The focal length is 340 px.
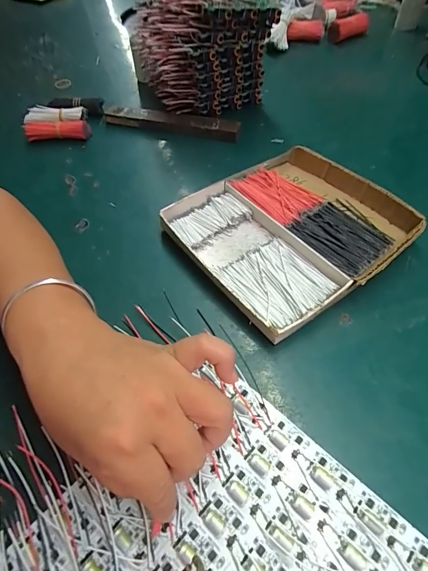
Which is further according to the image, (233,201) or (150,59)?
(150,59)

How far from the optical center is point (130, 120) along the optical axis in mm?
510

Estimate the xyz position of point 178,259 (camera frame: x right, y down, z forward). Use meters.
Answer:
(-0.038, -0.027, 0.354)

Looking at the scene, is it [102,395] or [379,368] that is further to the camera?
[379,368]

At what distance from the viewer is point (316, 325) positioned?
302 mm

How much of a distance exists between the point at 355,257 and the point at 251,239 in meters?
0.103

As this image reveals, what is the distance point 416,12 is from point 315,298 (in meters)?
0.728

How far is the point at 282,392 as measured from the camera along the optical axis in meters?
0.265

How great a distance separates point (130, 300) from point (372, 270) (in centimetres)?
22.2

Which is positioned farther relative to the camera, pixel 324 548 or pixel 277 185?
pixel 277 185

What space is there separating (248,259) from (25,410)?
0.230m

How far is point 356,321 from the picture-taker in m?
0.303

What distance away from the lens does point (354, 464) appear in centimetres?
23.5

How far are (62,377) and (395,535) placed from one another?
22.0 cm

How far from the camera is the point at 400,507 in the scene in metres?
0.220

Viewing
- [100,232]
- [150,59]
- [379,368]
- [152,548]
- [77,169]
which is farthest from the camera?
[150,59]

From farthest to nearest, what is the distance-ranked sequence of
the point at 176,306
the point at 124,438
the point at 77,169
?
the point at 77,169
the point at 176,306
the point at 124,438

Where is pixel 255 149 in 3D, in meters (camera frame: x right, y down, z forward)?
(0.057, -0.191, 0.478)

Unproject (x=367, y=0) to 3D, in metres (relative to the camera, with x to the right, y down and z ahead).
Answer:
(0.361, -0.672, 0.807)

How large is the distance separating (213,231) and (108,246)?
11.4 cm

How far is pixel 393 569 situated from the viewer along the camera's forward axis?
0.660 feet

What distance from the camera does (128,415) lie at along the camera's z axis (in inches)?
6.74

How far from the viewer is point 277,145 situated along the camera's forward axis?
479mm
